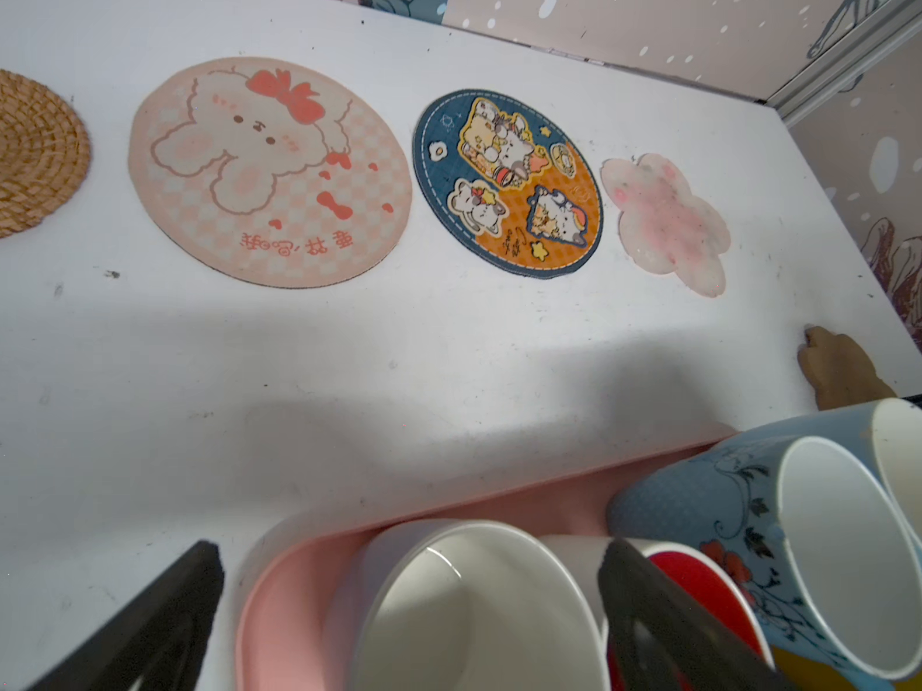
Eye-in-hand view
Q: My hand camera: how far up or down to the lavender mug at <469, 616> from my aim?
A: 4.6 in down.
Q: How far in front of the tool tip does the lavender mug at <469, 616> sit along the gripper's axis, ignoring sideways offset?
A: 2.0 in.
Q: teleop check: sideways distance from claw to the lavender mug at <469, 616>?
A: 1.2 in right.
